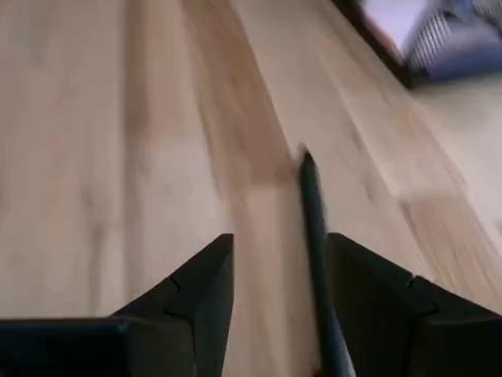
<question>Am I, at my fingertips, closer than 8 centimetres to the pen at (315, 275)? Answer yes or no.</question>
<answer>Yes</answer>
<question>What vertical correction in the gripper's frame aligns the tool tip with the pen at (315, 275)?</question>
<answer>3.2 centimetres down</answer>
